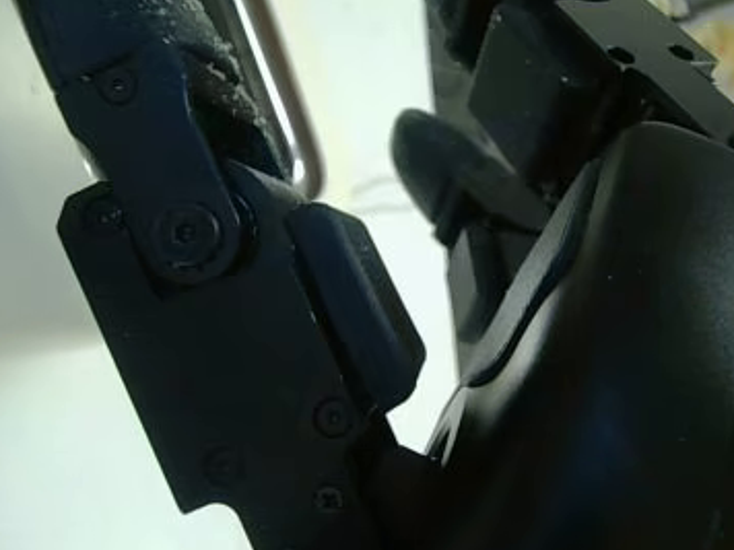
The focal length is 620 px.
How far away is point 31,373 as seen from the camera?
30.7 cm

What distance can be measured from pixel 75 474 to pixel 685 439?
326 mm

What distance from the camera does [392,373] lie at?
73mm

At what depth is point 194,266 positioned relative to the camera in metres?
0.073

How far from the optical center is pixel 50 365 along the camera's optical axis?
31.4 cm

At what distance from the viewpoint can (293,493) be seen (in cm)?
7.1

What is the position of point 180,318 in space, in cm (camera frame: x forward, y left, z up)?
(7.4, 2.1, -0.5)

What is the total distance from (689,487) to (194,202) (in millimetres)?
59

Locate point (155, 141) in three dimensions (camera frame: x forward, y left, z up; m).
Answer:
(0.075, 0.024, 0.016)

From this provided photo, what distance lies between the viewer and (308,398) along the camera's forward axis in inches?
2.84

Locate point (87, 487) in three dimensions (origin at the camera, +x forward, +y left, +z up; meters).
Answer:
(0.325, 0.137, -0.105)

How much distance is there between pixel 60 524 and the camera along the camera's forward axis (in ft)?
1.027

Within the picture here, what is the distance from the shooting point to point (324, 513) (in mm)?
71

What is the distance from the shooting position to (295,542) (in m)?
0.071
